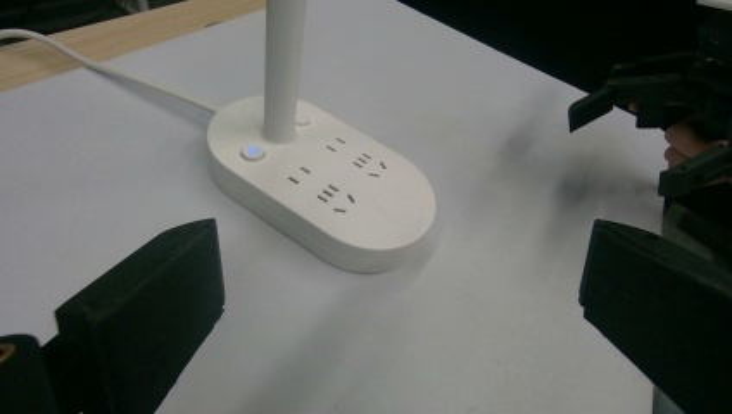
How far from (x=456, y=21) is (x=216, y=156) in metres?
0.529

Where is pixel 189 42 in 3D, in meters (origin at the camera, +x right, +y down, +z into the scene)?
(-0.182, -0.170, 0.383)

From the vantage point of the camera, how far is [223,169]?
25.2 centimetres

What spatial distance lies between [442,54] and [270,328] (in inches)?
16.26

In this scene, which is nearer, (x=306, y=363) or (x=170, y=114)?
(x=306, y=363)

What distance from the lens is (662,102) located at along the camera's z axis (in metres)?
0.291

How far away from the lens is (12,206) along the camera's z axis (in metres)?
0.231

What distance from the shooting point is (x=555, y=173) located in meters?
0.376

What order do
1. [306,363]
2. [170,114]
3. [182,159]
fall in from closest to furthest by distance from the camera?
[306,363] → [182,159] → [170,114]

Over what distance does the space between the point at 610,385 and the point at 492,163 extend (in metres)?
0.204

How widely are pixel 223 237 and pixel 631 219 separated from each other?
36.3 centimetres

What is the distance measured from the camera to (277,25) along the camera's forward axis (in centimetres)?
20.8

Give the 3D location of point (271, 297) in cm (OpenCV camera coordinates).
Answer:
(-5.8, 5.5, 23.0)

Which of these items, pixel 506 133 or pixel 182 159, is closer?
pixel 182 159

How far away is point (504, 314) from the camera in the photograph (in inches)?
10.13

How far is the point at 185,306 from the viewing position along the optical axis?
0.239 ft

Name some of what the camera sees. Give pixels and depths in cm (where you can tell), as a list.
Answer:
- small round button (252,152): 25.7 cm
- white cord (83,61)

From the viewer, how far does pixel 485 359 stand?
0.767ft
